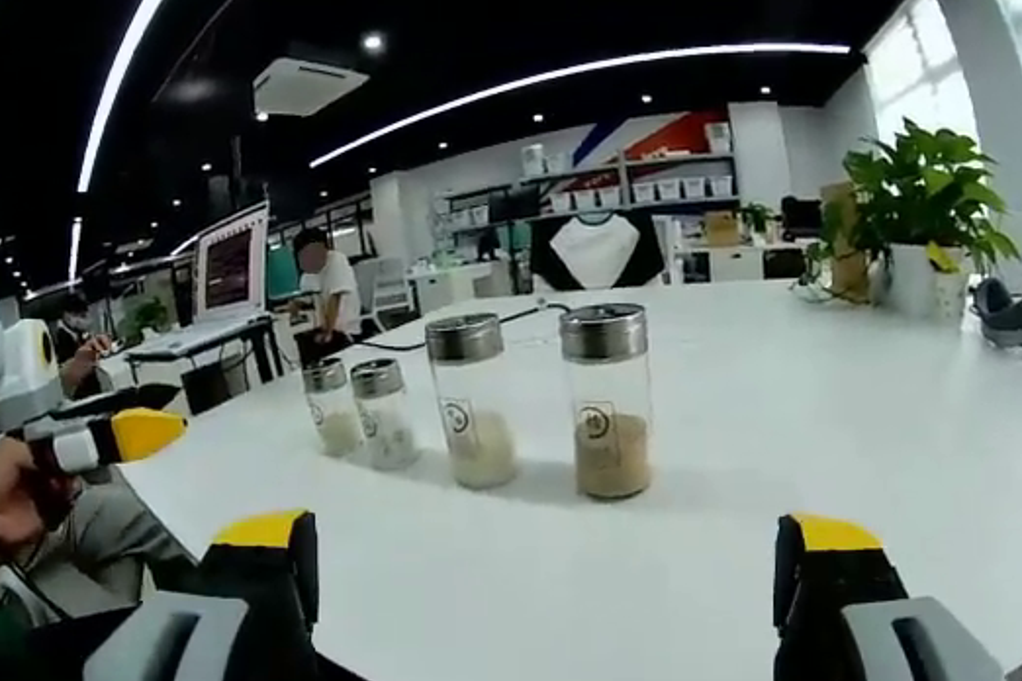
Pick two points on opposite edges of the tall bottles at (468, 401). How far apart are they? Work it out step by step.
Actual span ~ 4.4 cm
Edges: (440, 406), (502, 397)
Apparent span = sqrt((502 - 440)**2 + (406 - 397)**2) = 63 px
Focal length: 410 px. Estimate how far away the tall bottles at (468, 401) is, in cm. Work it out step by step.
Distance = focal length * actual span / apparent span = 410 * 4.4 / 63 = 28.6 cm
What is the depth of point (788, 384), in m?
0.381
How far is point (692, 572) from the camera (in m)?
0.178
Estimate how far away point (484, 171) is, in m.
5.713
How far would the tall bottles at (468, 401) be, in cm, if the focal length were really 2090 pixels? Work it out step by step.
Distance = focal length * actual span / apparent span = 2090 * 4.4 / 63 = 146.0 cm
